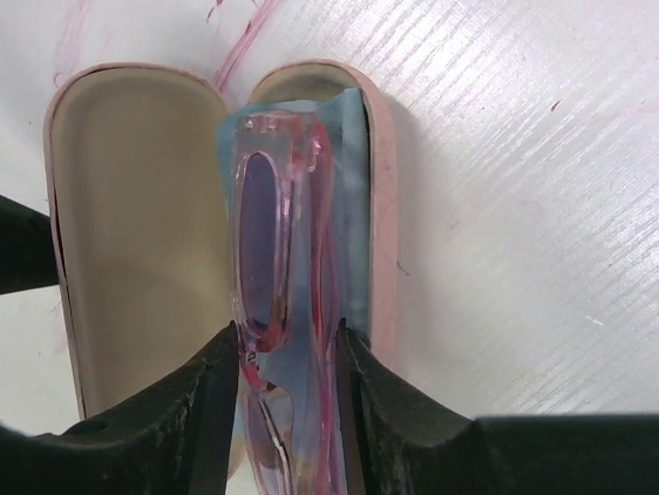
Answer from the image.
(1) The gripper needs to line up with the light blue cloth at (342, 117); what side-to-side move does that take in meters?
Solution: right by 0.016 m
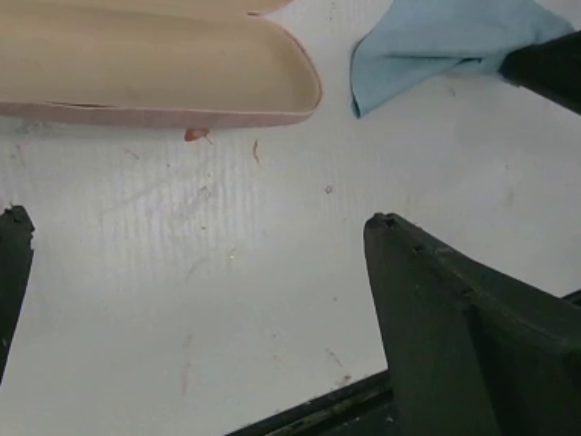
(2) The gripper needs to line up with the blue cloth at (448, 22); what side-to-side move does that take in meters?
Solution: right by 0.138 m
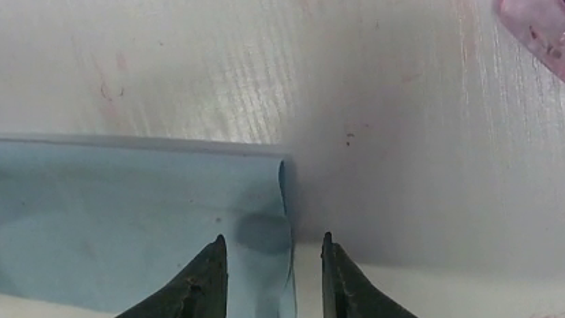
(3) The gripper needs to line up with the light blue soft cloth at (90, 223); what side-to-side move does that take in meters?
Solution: left by 0.060 m
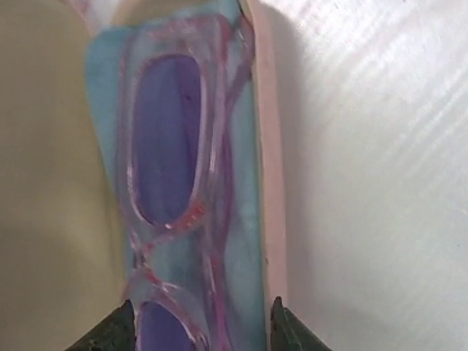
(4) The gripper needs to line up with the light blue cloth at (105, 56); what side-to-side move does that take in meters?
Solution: left by 0.031 m
